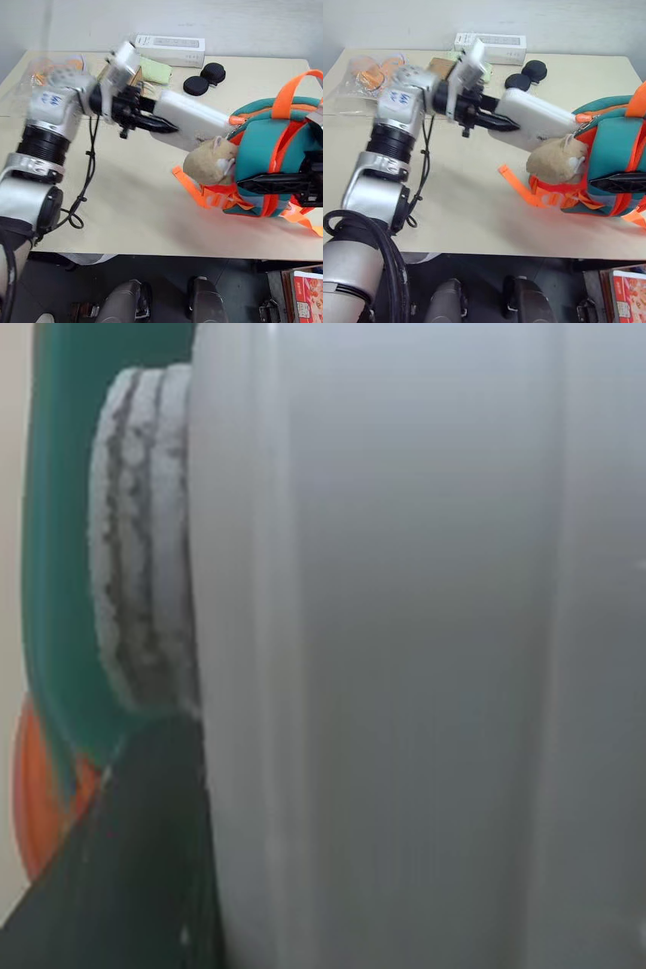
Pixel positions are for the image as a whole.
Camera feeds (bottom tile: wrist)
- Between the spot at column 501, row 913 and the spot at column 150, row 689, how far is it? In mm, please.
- 24 mm.
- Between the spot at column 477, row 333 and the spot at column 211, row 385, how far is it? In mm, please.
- 13 mm.
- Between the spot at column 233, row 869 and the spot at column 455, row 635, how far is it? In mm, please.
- 17 mm.
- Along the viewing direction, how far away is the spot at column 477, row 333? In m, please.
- 0.060 m.
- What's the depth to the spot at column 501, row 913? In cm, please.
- 6.0 cm.
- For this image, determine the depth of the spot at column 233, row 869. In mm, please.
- 62 mm.
